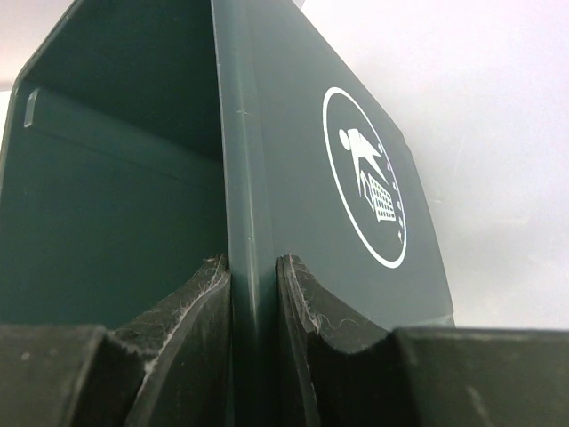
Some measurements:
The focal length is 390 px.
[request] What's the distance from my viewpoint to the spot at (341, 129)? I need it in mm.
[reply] 252 millimeters
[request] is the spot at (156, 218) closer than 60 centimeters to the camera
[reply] yes
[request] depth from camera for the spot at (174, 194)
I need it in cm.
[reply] 43.5 centimeters
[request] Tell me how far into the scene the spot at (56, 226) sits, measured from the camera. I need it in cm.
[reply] 32.4 centimeters
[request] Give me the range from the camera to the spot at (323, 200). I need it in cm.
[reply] 19.3 centimeters
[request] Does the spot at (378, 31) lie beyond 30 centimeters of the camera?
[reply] yes
